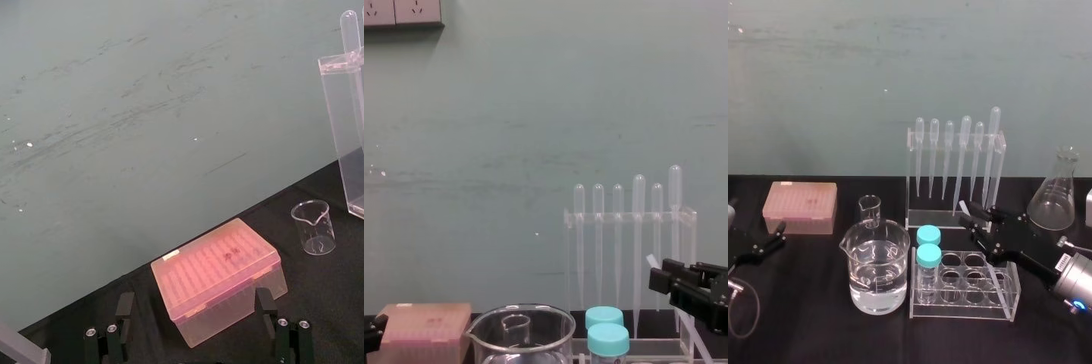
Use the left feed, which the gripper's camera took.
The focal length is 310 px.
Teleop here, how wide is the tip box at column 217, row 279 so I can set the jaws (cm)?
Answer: Somewhere near 11.9 centimeters.
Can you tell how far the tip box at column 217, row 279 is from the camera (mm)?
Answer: Somewhere near 296 millimeters.
